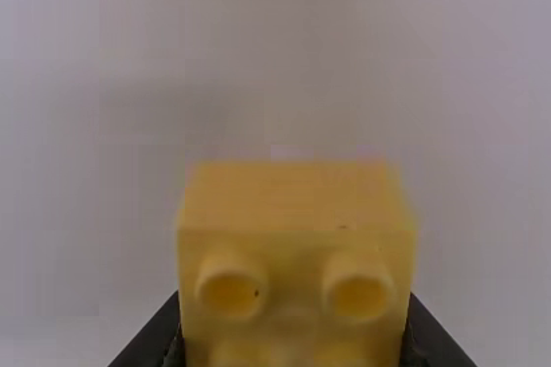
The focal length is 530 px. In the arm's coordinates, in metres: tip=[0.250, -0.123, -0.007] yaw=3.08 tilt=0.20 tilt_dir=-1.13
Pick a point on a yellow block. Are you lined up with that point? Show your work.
Yellow block: pixel (295, 204)
Spot straight below the gripper: (285, 317)
Error right in the picture ≈ 0.002 m
Error up in the picture ≈ 0.025 m
Picture right, in the arm's axes = (cos(yaw), sin(yaw)) = (cos(3.08), sin(3.08)) = (-0.998, 0.062)
Picture up, in the arm's axes = (-sin(yaw), cos(yaw)) = (-0.062, -0.998)
Move = error right · picture right + error up · picture up = 0.002 · (-0.998, 0.062) + 0.025 · (-0.062, -0.998) = (-0.004, -0.025) m
New position = tip + move = (0.250, -0.123) + (-0.004, -0.025) = (0.246, -0.148) m
Length of the move = √((-0.004)² + (-0.025)²) = 0.025 m
Lined up (within 0.02 m)? 0.025 ≥ 0.02, so no
